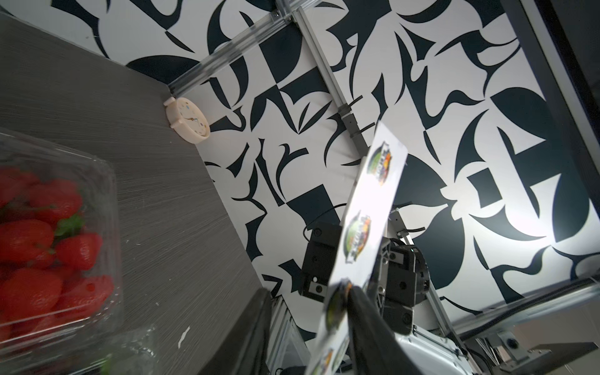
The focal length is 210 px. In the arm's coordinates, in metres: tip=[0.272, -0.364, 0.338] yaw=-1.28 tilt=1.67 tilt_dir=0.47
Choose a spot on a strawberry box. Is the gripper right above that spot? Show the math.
Strawberry box: pixel (61, 287)
Spot straight below the gripper: (306, 298)
Offset right in the picture ≈ -0.055 m
Offset up in the picture ≈ 0.099 m
Picture right, in the arm's axes = (cos(yaw), sin(yaw)) = (cos(-1.28), sin(-1.28)) = (0.287, -0.958)
Picture up, in the arm's axes = (-sin(yaw), cos(yaw)) = (0.958, 0.287)
Move = offset right · picture right + offset up · picture up = -0.055 · (0.287, -0.958) + 0.099 · (0.958, 0.287) = (0.079, 0.081) m
New position = tip + move = (0.272, -0.364) + (0.079, 0.081) = (0.351, -0.283) m
Distance to move = √(0.079² + 0.081²) = 0.113 m
Lined up (within 0.02 m)? 0.113 ≥ 0.02, so no
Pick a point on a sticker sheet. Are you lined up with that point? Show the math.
Sticker sheet: pixel (369, 202)
Spot straight below the gripper: (306, 298)
Offset right in the picture ≈ -0.021 m (as if seen from straight overhead; perspective puts the point's pixel right of the landing spot)
Offset up in the picture ≈ 0.010 m
Picture right, in the arm's axes = (cos(yaw), sin(yaw)) = (cos(-1.28), sin(-1.28)) = (0.287, -0.958)
Picture up, in the arm's axes = (-sin(yaw), cos(yaw)) = (0.958, 0.287)
Move = offset right · picture right + offset up · picture up = -0.021 · (0.287, -0.958) + 0.010 · (0.958, 0.287) = (0.004, 0.023) m
New position = tip + move = (0.272, -0.364) + (0.004, 0.023) = (0.276, -0.341) m
Distance to move = √(0.004² + 0.023²) = 0.023 m
Lined up (within 0.02 m)? 0.023 ≥ 0.02, so no
